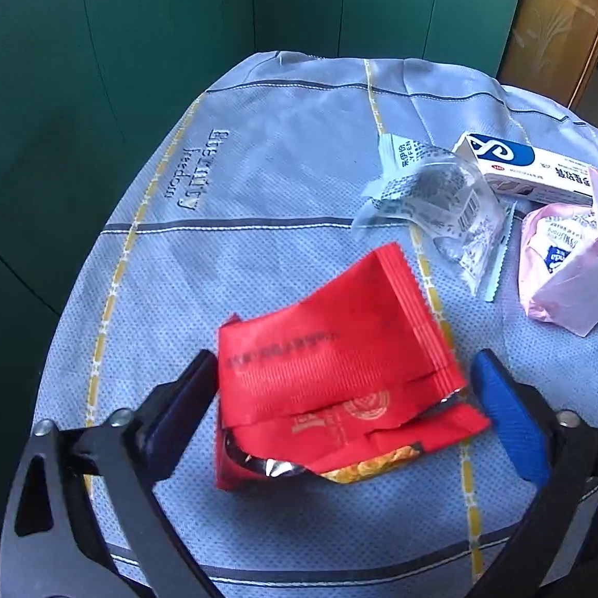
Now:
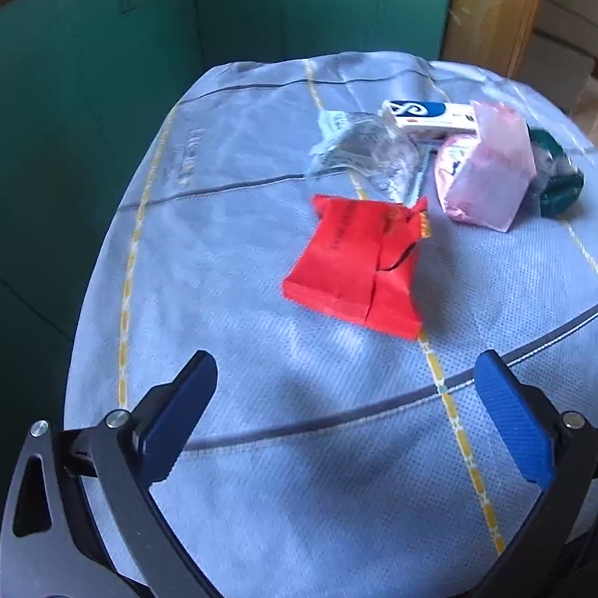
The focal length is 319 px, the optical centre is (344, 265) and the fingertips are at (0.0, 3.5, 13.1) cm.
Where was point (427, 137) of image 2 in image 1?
[510, 189]
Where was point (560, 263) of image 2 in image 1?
out of view
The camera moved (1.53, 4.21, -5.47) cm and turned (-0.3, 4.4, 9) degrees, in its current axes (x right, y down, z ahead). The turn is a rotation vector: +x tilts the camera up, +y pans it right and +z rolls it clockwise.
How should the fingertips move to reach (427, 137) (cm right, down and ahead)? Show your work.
Same point in image 1: (510, 189)
Lens distortion: too large to triangulate
Estimated depth ≈ 24.4 cm
Right of the camera ≈ 6.9 cm
Down from the camera ≈ -10.7 cm
Offset = (right, down, depth) - fingertips = (6.9, -10.7, 24.4) - (0.0, 3.5, 13.1) = (6.9, -14.2, 11.3) cm
If I closed now, would that point be between the fingertips? no
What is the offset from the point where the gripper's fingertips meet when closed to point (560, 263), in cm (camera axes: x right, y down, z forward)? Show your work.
Same point in image 1: out of view, so can't triangulate
Estimated depth ≈ 18.8 cm
Right of the camera ≈ 15.3 cm
Down from the camera ≈ -0.1 cm
Offset = (right, down, depth) - fingertips = (15.3, -0.1, 18.8) - (0.0, 3.5, 13.1) = (15.3, -3.6, 5.7) cm
If I closed now, would that point be between the fingertips? no
